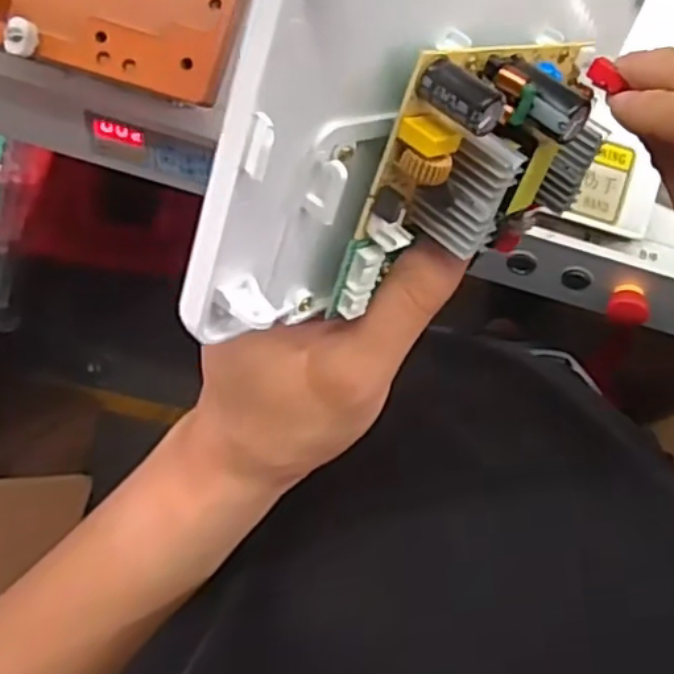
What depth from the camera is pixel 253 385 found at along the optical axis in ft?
0.85

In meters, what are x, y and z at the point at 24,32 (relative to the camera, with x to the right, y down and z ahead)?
(-0.165, -0.172, 0.444)

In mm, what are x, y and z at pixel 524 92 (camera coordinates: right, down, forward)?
(53, -69, 200)

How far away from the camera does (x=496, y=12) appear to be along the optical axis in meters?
0.21

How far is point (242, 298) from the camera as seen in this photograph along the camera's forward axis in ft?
0.68

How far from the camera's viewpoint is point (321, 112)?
0.618ft

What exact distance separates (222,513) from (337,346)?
8.8 cm

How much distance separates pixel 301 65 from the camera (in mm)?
170

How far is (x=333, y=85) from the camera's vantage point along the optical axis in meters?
0.18

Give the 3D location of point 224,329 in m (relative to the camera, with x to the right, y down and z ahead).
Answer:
(-0.027, -0.005, 0.220)

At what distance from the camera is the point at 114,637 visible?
314 mm

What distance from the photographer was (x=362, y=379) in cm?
25.4

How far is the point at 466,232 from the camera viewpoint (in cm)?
21.9
